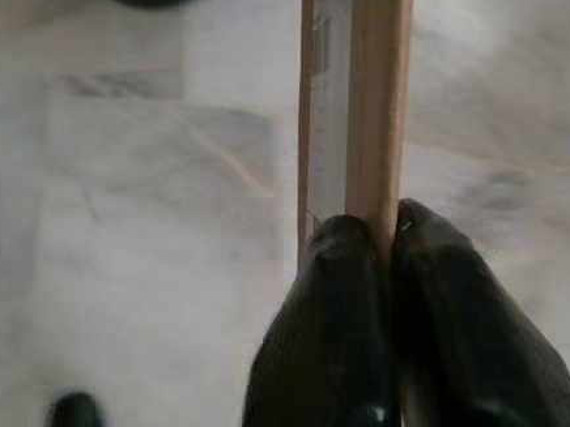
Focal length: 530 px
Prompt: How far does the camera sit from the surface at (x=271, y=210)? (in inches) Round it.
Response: 28 inches.

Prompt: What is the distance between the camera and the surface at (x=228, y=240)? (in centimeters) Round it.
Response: 70 centimeters.

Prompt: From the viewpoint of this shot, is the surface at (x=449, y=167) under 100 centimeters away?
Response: Yes.

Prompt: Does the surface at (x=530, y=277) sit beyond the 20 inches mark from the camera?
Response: Yes.

